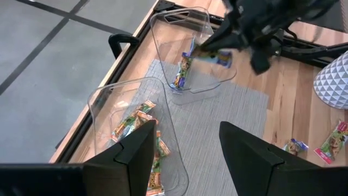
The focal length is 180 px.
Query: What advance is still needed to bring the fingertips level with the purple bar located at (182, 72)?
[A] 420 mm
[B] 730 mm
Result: [A]
